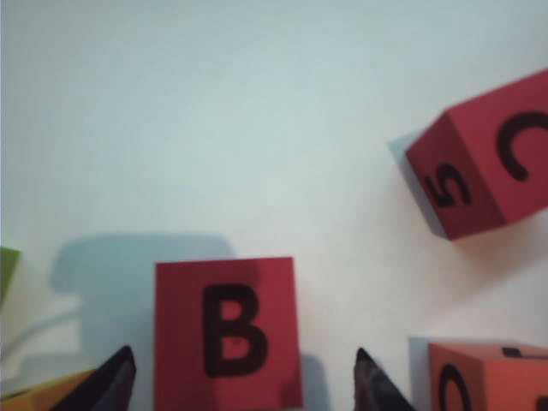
Q: Determine the vertical component, in the gripper camera image, of the yellow block at pixel [40, 397]'s offset from the gripper's pointing line.
A: Down: 4.4 cm.
Q: If we only count the gripper's forward direction, how far is the lime-green block at pixel [10, 256] from the fingertips?
A: 8.3 cm.
Q: Determine the left-right offset of the lime-green block at pixel [10, 256] from the fingertips.
A: Left: 11.9 cm.
